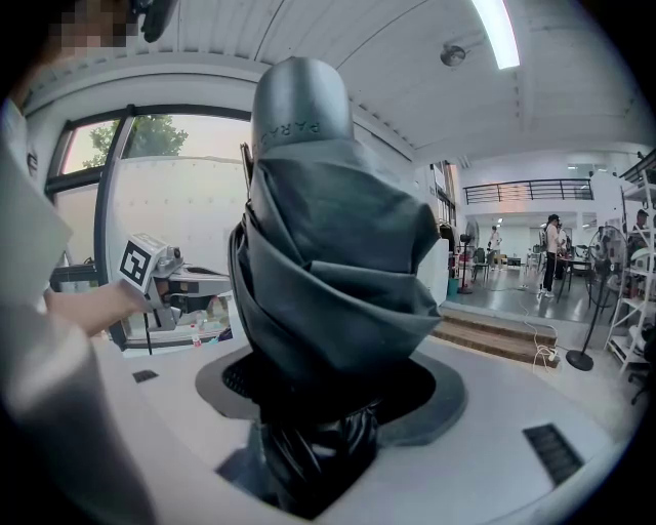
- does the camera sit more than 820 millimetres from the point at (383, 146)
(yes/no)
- yes
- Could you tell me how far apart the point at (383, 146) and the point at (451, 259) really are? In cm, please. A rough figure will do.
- It comes to 282 centimetres.
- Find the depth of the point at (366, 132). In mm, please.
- I'd estimate 1642 millimetres.
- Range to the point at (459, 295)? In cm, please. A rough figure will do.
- It's 226 centimetres away.
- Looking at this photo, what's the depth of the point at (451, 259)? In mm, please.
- Close to 2990 millimetres.
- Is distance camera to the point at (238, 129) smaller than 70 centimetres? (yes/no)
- no
